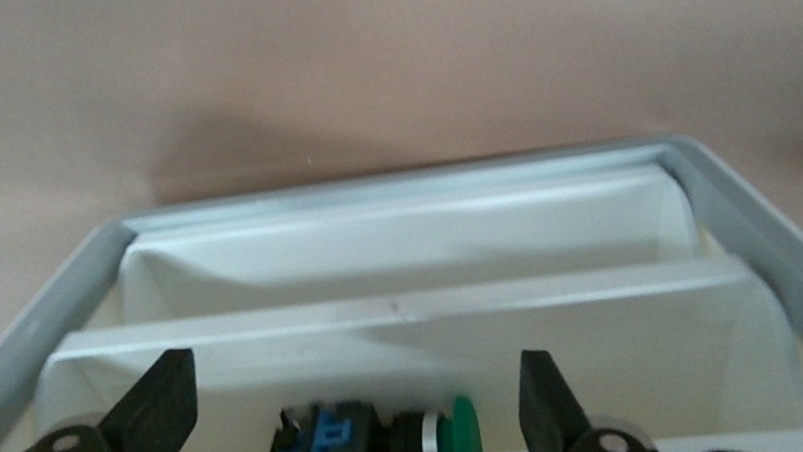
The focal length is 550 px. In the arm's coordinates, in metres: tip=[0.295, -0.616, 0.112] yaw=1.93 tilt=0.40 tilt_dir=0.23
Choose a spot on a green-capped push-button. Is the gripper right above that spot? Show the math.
Green-capped push-button: pixel (381, 431)
Where the gripper would land: (366, 314)
Offset right in the image: about 0.004 m
Offset up in the image: about -0.052 m
Image right, in the arm's axes = (cos(yaw), sin(yaw)) = (cos(1.93), sin(1.93)) = (-0.352, 0.936)
Image up, in the arm's axes = (-sin(yaw), cos(yaw)) = (-0.936, -0.352)
Move = offset right * image right + offset up * image up = 0.004 * (-0.352, 0.936) + (-0.052) * (-0.936, -0.352) = (0.047, 0.022) m
New position = tip + move = (0.295, -0.616) + (0.047, 0.022) = (0.342, -0.594) m
Distance to move = sqrt(0.047^2 + 0.022^2) = 0.052 m
Lined up (within 0.02 m)? 0.052 >= 0.02, so no
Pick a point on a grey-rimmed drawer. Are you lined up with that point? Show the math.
Grey-rimmed drawer: pixel (404, 188)
Where the gripper would land: (366, 314)
Offset right in the image: about 0.011 m
Offset up in the image: about 0.009 m
Image right, in the arm's axes = (cos(yaw), sin(yaw)) = (cos(1.93), sin(1.93)) = (-0.352, 0.936)
Image up, in the arm's axes = (-sin(yaw), cos(yaw)) = (-0.936, -0.352)
Move = offset right * image right + offset up * image up = 0.011 * (-0.352, 0.936) + 0.009 * (-0.936, -0.352) = (-0.012, 0.007) m
New position = tip + move = (0.295, -0.616) + (-0.012, 0.007) = (0.283, -0.609) m
Distance to move = sqrt((-0.012)^2 + 0.007^2) = 0.014 m
Lined up (within 0.02 m)? 0.014 < 0.02, so yes
